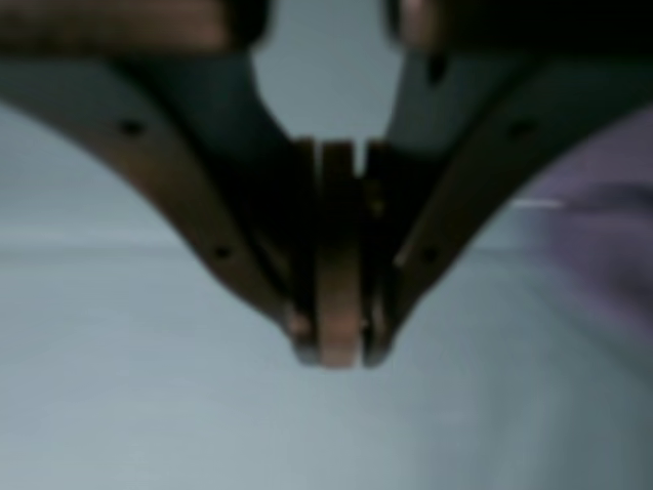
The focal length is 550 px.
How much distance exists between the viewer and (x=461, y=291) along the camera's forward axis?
0.288m

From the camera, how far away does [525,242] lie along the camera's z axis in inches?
11.00

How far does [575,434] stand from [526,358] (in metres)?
0.057

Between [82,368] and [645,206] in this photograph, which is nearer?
[645,206]

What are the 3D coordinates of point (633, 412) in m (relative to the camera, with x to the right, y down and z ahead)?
(0.170, 0.093, 0.300)

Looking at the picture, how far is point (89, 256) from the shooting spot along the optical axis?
0.971 feet

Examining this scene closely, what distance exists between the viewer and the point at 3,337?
31.3 cm

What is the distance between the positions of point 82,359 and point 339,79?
0.213 m

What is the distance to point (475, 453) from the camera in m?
0.314

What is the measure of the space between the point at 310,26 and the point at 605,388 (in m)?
0.244

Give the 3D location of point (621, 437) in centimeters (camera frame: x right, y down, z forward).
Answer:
(16.7, 10.9, 30.5)

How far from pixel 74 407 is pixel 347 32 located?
0.858 feet

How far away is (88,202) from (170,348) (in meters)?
0.091

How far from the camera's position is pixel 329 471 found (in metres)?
0.324

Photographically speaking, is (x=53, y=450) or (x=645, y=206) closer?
(x=645, y=206)

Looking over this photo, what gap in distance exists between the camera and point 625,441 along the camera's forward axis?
1.001ft

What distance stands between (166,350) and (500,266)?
7.54 inches

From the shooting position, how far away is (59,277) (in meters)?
0.300

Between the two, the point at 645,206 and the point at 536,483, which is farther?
the point at 536,483

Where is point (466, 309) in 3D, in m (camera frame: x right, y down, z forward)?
(0.076, 0.035, 0.290)

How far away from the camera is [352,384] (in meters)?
0.307
